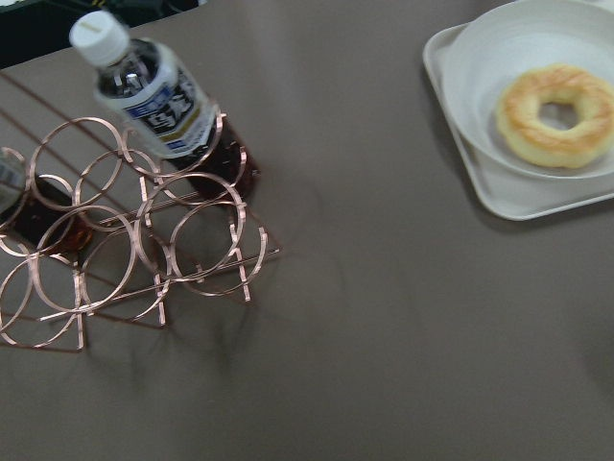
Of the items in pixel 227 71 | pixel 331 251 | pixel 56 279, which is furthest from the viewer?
pixel 227 71

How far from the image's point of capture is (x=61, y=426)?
0.41 metres

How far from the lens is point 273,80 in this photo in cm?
51.1

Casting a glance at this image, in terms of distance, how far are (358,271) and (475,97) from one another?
8.54 inches

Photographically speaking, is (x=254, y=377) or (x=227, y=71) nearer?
(x=254, y=377)

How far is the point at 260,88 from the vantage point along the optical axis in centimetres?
51.0

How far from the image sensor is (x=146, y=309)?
439 mm

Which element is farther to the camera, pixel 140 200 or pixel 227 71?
pixel 227 71

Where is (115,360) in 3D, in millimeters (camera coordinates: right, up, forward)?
(-183, -122, 426)

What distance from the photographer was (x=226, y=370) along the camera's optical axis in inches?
16.06

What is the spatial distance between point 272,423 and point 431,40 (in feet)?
1.36

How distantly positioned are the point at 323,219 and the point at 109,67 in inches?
9.05

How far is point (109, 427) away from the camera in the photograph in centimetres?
40.5

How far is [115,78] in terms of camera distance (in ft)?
0.98

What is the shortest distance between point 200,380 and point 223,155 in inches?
8.10

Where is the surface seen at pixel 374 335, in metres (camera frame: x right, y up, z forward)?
(0.060, -0.092, 0.399)

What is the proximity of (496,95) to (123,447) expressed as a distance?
0.49m

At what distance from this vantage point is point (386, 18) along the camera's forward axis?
515mm

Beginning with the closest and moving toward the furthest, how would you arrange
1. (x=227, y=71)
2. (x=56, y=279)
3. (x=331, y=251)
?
(x=331, y=251), (x=56, y=279), (x=227, y=71)

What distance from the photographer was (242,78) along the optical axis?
20.44 inches

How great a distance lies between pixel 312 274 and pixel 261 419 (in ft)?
0.45

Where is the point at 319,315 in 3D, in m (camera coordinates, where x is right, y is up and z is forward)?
(0.012, -0.076, 0.413)

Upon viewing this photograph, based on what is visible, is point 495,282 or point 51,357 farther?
point 51,357
